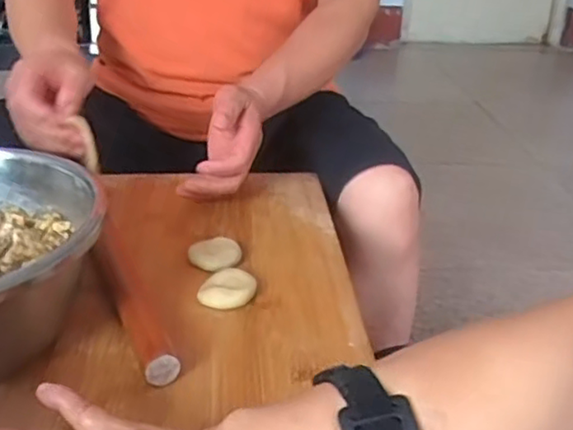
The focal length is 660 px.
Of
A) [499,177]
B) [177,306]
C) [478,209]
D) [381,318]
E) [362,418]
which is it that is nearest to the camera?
[362,418]

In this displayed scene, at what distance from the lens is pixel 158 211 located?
2.192ft

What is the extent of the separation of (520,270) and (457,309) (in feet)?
0.707

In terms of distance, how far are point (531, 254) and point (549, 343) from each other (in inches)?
48.40

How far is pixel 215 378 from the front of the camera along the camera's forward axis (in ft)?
1.512

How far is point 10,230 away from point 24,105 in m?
0.139

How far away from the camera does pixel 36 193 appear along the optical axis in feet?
1.837

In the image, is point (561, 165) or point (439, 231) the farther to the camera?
point (561, 165)

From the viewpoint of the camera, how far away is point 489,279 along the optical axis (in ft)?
4.593

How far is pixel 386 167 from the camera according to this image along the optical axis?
71.1 centimetres

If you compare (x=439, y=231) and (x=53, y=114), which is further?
(x=439, y=231)

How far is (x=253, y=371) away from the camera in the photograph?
1.541 feet

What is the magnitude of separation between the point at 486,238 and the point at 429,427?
1255mm

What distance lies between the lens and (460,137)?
2009mm

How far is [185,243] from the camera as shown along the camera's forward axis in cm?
62.6

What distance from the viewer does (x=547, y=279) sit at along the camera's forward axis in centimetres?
142.0

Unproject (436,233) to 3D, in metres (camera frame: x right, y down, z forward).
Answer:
(0.337, 0.041, 1.493)

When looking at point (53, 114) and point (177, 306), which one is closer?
point (177, 306)

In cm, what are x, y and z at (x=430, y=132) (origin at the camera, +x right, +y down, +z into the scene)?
(44.7, -25.7, 204.4)

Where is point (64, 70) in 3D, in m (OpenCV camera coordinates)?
(-0.224, -0.146, 0.649)

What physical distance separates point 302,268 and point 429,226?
3.204 ft

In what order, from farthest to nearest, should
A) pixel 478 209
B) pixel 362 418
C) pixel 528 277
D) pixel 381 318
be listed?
1. pixel 478 209
2. pixel 528 277
3. pixel 381 318
4. pixel 362 418

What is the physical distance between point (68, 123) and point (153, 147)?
0.313 meters
